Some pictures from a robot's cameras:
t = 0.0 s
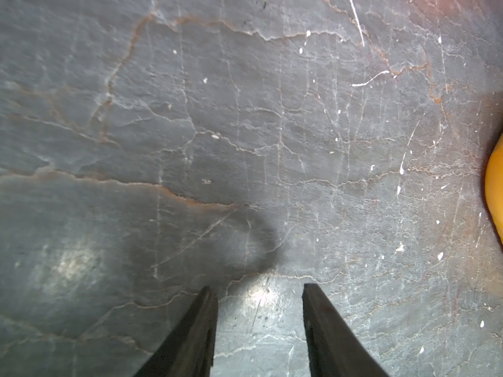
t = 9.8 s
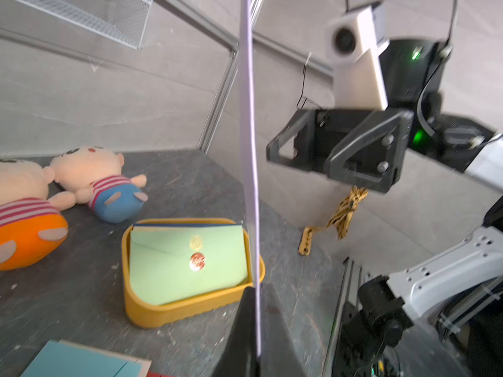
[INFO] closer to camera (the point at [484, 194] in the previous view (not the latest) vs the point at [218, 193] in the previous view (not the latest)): the point at [218, 193] in the previous view (not the latest)
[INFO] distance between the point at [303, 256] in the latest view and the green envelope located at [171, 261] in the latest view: 39 cm
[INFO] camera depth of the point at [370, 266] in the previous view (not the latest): 14 cm
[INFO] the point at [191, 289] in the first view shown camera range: 10 cm
